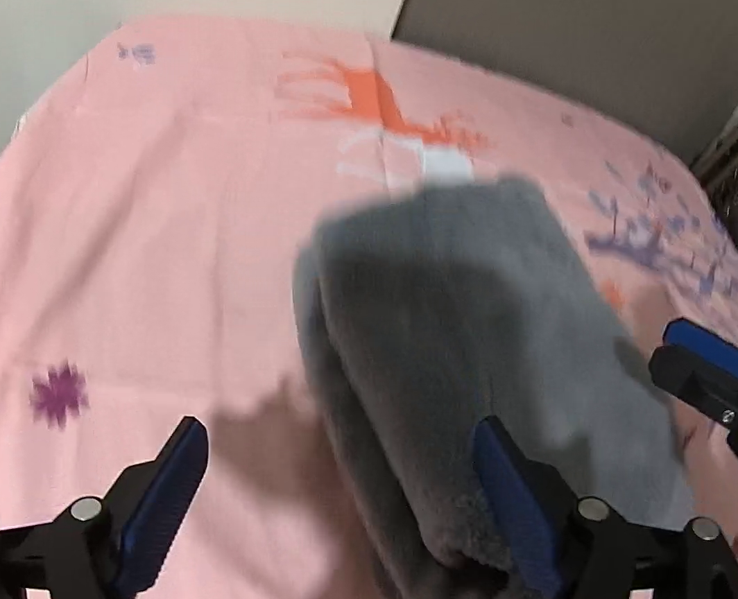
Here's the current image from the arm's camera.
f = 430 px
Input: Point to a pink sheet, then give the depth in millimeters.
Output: (123, 220), 243mm
